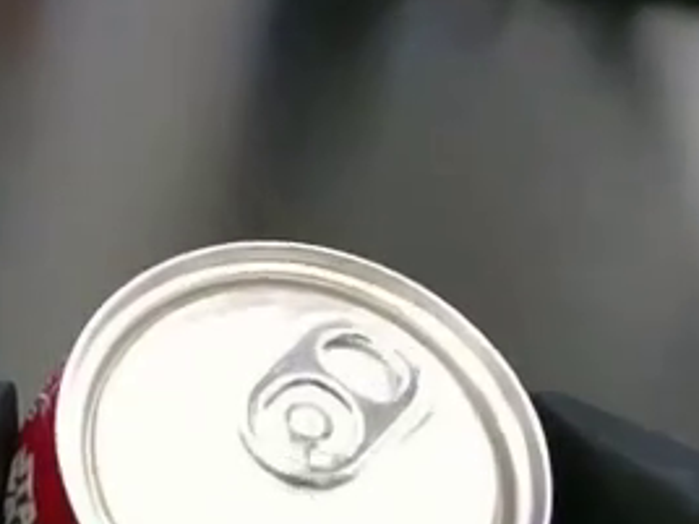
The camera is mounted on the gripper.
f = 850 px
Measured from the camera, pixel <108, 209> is 251 millimeters away.
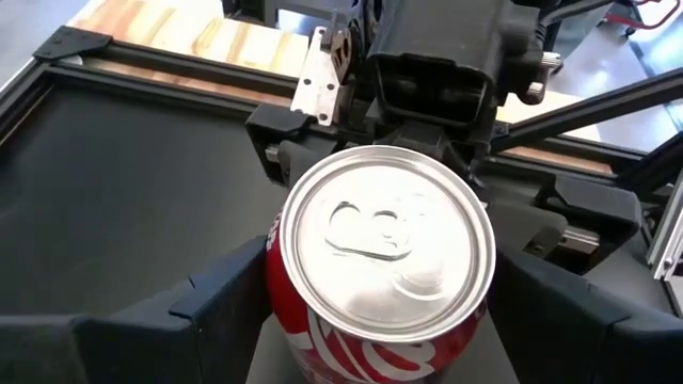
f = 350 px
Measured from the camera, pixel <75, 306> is 288 millimeters away.
